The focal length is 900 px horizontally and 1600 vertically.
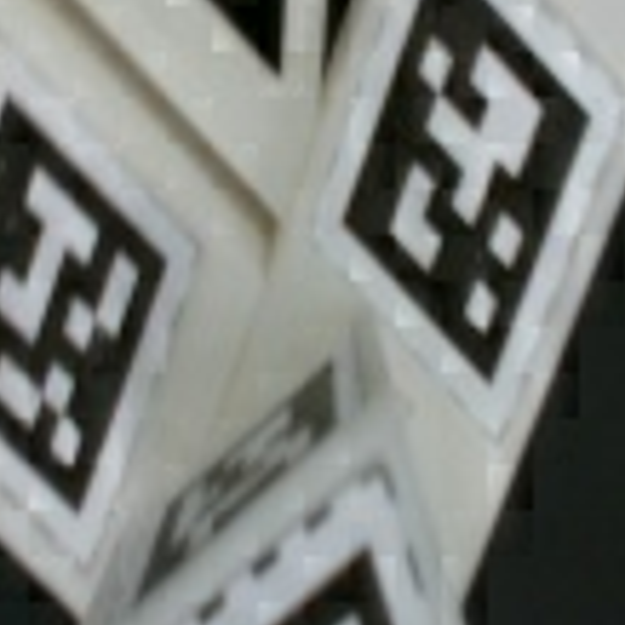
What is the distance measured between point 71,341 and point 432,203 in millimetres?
45

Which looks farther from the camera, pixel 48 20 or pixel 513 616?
pixel 513 616

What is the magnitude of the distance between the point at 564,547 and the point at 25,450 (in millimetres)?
125

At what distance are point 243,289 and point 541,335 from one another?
0.037 metres

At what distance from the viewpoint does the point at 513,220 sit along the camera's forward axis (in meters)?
0.110

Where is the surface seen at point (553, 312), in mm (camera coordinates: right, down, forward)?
(30, 0, 111)

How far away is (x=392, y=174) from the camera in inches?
4.30

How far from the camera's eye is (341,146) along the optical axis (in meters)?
0.109

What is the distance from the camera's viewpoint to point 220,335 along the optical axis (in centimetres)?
11.1

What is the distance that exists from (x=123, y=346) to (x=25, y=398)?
0.012 m

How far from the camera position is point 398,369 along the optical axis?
0.112 meters

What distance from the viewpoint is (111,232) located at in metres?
0.109

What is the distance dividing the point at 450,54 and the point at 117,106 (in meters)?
0.040

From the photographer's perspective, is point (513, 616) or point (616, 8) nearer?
point (616, 8)

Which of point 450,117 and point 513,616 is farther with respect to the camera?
point 513,616

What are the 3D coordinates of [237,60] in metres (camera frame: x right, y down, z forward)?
(-0.010, -0.018, 0.116)

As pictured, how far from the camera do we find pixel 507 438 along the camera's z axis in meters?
0.113

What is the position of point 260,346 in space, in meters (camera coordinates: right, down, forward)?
(-0.006, 0.002, 0.111)

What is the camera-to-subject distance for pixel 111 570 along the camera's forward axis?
0.098 metres

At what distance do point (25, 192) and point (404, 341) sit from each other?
0.153 ft

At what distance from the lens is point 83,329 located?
11.0 cm
